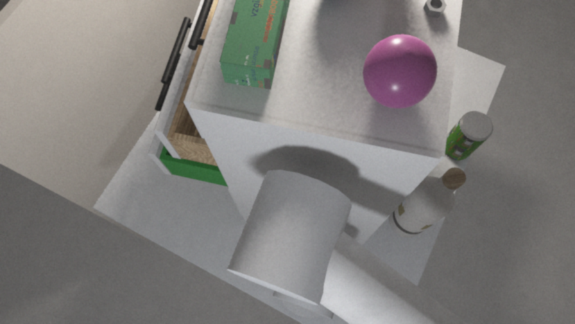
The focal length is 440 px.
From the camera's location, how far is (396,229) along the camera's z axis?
0.90m

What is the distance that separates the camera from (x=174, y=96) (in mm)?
564

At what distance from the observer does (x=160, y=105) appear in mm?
727

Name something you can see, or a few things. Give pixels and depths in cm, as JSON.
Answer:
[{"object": "bottle", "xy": [427, 204], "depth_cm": 72.6}, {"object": "nut", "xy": [434, 11], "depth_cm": 45.4}, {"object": "ball", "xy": [400, 71], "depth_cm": 37.1}, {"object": "can", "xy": [468, 135], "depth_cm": 86.6}]

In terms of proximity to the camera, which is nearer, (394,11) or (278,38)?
(278,38)

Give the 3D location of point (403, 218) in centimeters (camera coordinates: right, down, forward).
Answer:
(22.0, 10.7, 82.8)

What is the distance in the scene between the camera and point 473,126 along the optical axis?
0.87 metres

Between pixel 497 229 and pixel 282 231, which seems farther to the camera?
pixel 497 229

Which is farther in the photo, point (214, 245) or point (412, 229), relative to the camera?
point (214, 245)

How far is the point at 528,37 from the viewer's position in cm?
202.4

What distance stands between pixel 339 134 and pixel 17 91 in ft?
2.27

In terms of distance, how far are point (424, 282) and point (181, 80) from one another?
1390mm

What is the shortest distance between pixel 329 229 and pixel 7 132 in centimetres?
72.1

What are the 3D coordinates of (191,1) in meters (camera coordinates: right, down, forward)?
(-0.272, -0.454, 1.237)

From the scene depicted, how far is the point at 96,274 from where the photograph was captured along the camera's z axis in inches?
66.35

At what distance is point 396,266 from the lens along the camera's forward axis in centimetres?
89.9

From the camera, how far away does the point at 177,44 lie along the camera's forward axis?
641 mm

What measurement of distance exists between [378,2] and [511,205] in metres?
1.56
